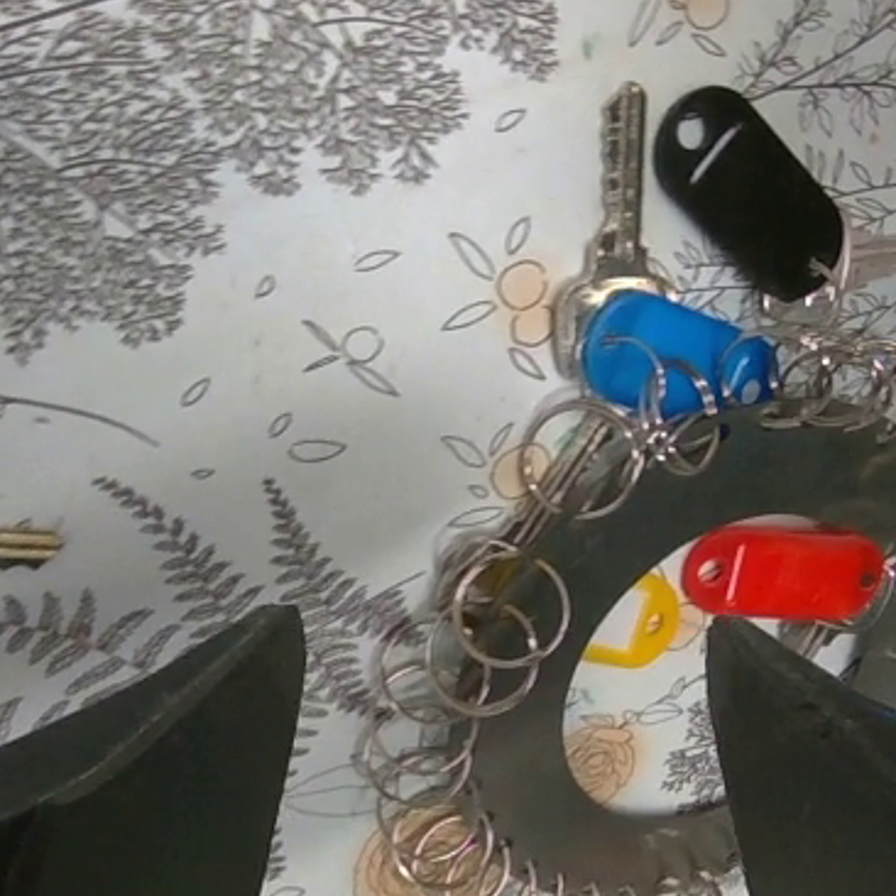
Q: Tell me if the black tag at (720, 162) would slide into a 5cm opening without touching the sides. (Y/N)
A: Y
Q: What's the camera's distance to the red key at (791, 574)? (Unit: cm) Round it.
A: 22cm
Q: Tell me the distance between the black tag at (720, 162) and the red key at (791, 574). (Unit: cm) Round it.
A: 9cm
